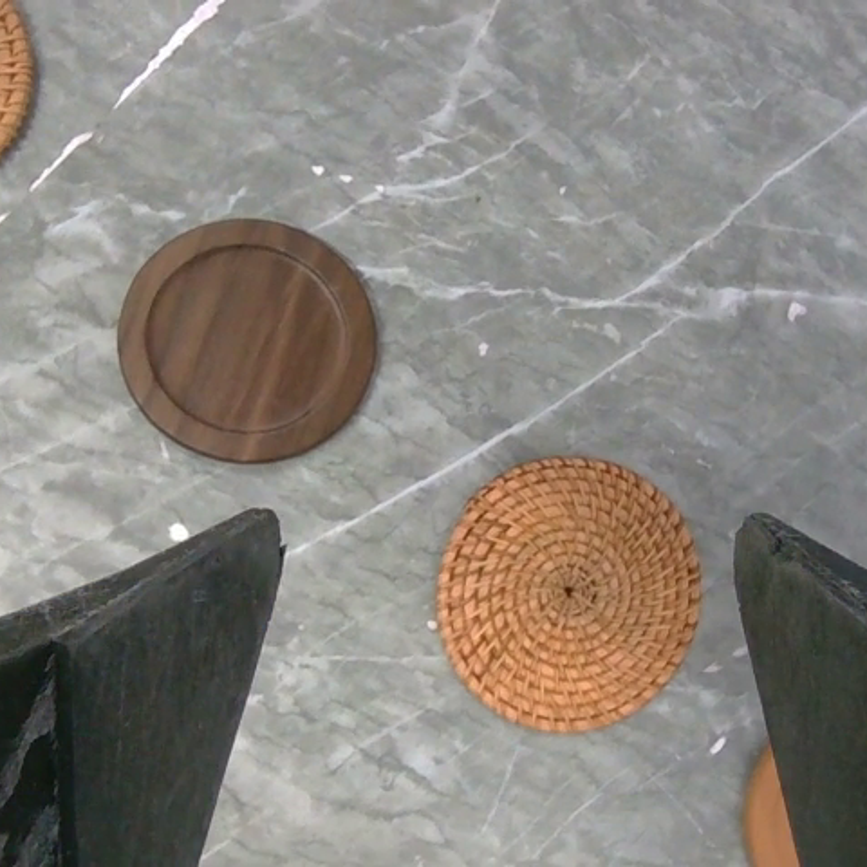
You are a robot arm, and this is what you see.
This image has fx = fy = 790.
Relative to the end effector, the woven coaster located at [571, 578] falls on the right.
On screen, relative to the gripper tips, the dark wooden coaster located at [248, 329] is higher.
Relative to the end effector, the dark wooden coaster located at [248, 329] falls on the left.
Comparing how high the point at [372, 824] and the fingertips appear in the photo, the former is lower.
